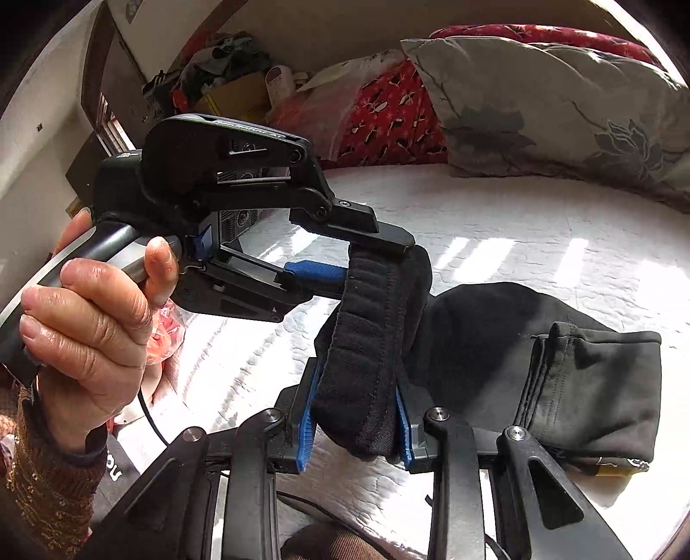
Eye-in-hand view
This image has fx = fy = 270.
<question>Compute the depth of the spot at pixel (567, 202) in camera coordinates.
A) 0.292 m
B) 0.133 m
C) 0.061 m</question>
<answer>A</answer>
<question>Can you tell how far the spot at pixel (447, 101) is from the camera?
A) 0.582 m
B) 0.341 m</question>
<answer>B</answer>
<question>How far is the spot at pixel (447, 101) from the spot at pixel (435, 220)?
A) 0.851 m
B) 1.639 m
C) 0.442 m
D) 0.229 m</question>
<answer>D</answer>
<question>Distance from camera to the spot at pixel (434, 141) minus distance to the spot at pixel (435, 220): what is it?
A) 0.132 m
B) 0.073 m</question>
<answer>A</answer>
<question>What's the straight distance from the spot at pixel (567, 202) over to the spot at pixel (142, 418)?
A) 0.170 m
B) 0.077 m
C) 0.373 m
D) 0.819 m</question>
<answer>D</answer>
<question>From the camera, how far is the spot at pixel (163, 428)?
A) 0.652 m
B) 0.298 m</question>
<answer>B</answer>
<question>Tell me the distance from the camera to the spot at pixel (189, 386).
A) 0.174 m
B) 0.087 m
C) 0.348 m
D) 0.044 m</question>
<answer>C</answer>
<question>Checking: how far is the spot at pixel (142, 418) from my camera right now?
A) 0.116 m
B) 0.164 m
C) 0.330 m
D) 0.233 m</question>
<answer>C</answer>
